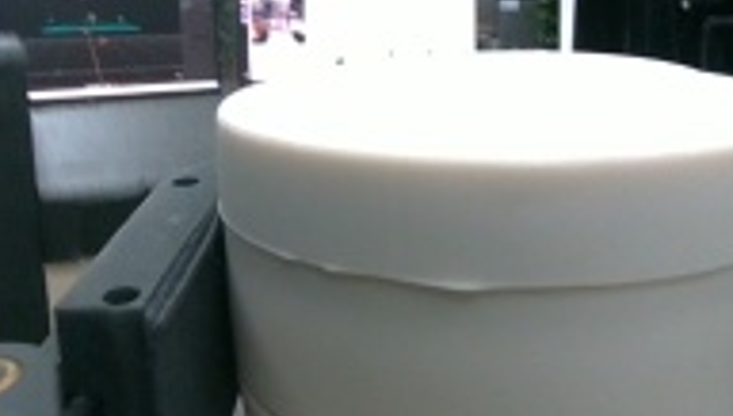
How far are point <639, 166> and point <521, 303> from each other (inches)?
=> 0.5
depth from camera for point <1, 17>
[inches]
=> 67.2
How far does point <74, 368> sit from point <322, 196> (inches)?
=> 1.1
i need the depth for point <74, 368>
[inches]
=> 2.9
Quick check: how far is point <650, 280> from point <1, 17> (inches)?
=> 72.9
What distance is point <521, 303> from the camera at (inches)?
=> 2.5
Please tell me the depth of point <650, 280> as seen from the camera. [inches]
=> 2.5
